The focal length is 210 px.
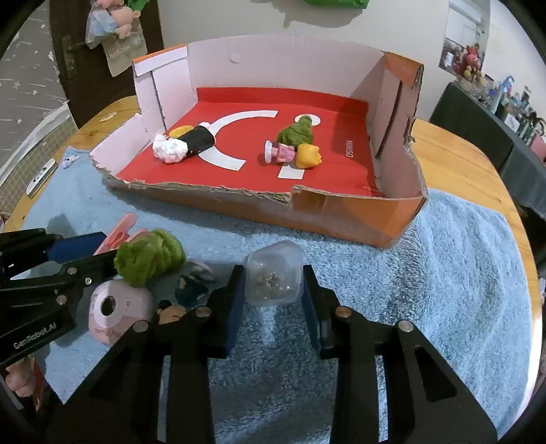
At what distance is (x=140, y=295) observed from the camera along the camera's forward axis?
0.10m

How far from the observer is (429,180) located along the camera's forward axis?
0.19m

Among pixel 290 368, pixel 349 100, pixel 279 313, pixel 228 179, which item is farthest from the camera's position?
pixel 349 100

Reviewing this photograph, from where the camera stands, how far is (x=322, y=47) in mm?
190

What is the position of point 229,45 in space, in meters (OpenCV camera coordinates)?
(-0.056, -0.235, 0.211)

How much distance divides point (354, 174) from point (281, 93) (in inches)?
6.50

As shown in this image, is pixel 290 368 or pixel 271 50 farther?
pixel 271 50

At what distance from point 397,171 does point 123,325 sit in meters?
0.21

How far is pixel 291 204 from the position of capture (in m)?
0.10

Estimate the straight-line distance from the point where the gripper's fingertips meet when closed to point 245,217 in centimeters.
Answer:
4.5

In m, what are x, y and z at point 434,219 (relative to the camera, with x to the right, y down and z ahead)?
(0.147, 0.001, 0.147)

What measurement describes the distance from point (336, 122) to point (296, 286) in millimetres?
214

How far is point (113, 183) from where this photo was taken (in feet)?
0.49

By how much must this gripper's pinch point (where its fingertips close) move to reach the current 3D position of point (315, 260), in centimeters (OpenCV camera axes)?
(2.8, -1.0, 0.3)

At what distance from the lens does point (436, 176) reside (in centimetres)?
19.4

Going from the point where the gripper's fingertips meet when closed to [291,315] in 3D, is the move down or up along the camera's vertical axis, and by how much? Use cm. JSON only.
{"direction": "down", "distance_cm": 1.9}

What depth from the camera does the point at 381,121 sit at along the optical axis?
0.632 ft

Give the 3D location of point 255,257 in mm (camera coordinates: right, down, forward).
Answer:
(-9, 22, 117)

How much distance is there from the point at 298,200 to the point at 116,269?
0.13m

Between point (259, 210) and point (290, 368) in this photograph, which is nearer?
point (290, 368)

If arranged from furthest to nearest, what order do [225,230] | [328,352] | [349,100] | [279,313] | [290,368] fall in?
[349,100] → [225,230] → [279,313] → [290,368] → [328,352]

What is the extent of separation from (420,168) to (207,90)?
0.979ft

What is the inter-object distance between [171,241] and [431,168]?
0.28 m

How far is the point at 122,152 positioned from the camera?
184mm

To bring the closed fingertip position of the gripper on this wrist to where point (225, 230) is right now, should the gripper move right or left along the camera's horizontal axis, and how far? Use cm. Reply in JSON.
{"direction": "left", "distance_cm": 3.4}

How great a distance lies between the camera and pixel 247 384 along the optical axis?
0.09m

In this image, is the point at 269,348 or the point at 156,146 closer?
the point at 269,348
